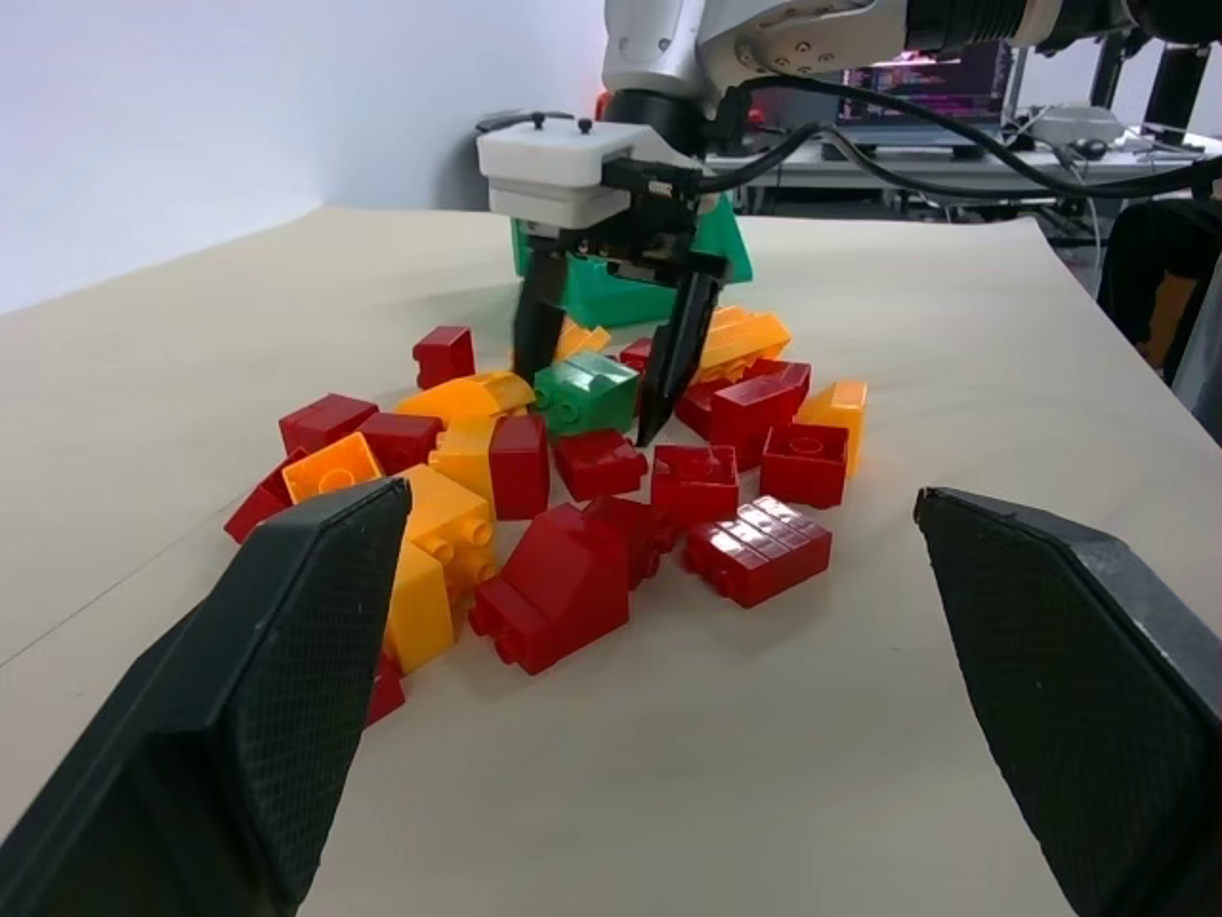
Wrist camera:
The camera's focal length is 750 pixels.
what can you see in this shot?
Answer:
toy bricks, a robot arm, a green container, gripper fingers, a table and a computer screen
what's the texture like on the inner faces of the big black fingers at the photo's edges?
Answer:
they're covered in a fine grid of little bumps.
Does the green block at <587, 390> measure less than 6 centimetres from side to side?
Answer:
Yes
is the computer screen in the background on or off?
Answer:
it's on
